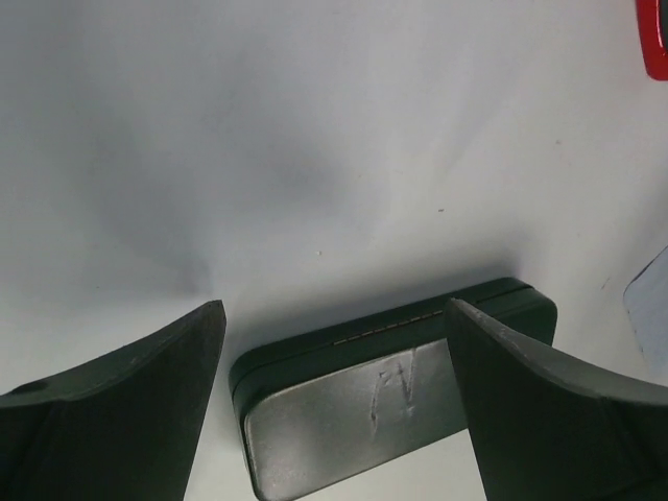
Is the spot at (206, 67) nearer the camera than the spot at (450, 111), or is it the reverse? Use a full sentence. Between the spot at (450, 111) and the spot at (206, 67), the nearer to the camera turns out to be the spot at (206, 67).
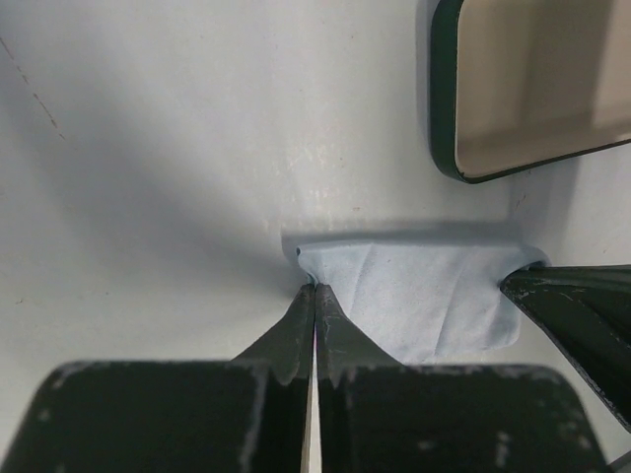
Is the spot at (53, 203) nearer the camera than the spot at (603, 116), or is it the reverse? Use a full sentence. Between the spot at (603, 116) and the spot at (53, 203), the nearer to the camera turns out to be the spot at (53, 203).
